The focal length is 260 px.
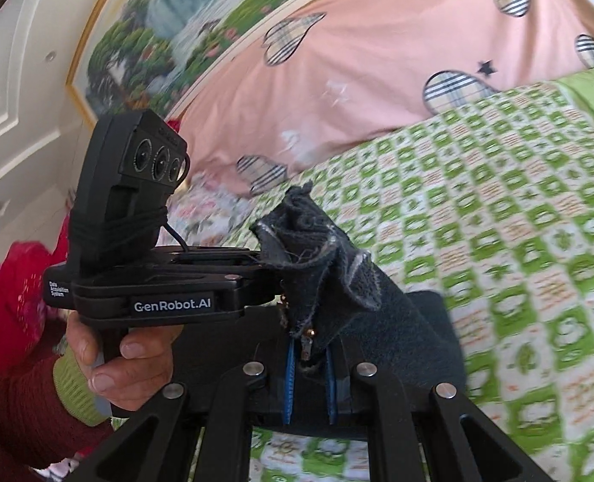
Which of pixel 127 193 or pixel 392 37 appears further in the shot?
pixel 392 37

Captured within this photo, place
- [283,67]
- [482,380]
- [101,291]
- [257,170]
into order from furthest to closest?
[257,170] > [283,67] > [482,380] > [101,291]

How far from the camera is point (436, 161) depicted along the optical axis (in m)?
0.402

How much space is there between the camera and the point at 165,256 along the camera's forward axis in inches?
5.84

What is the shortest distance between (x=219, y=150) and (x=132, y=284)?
728mm

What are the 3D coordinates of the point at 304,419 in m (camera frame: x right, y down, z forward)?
(0.005, 0.145, 0.176)

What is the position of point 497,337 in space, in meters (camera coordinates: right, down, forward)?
(0.154, 0.073, 0.146)

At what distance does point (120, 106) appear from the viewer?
105.6 cm

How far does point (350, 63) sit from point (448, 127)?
25.4 cm

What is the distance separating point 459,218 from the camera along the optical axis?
292 millimetres

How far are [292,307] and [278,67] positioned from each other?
62.7 centimetres

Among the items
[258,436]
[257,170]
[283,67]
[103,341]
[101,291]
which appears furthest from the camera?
[257,170]

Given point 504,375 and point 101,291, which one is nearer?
point 101,291

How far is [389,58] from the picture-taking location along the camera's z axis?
44.1 cm

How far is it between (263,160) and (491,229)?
1.958 ft

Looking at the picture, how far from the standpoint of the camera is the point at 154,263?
12.7 cm

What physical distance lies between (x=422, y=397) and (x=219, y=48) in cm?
107.8

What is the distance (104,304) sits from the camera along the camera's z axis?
0.085 metres

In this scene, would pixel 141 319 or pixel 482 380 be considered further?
pixel 482 380

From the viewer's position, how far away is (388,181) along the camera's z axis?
0.449 metres

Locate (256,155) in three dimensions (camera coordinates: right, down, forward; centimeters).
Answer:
(-11.5, -23.9, 69.9)

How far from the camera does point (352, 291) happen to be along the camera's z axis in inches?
3.62

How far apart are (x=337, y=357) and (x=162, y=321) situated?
0.228 ft
